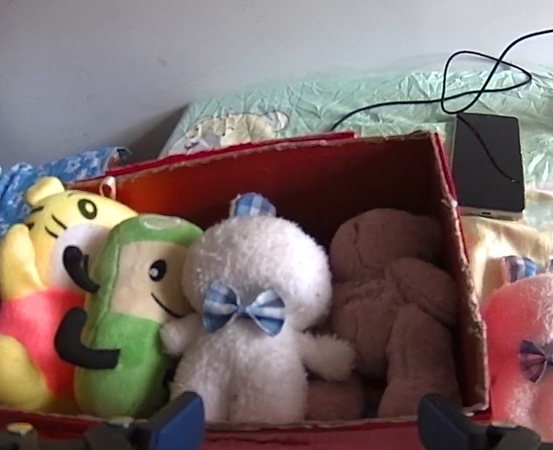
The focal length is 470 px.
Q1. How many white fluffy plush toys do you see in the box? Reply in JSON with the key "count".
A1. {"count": 1}

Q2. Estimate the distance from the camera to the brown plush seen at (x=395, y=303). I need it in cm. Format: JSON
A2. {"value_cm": 23.8}

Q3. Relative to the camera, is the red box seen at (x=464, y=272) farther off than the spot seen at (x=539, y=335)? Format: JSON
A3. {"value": false}

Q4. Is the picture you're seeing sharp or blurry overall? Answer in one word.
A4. Blurry

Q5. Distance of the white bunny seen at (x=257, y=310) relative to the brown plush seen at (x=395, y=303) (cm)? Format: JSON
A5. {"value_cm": 7.3}

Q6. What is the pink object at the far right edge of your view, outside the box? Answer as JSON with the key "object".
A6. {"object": "pink plush toy with a bow"}

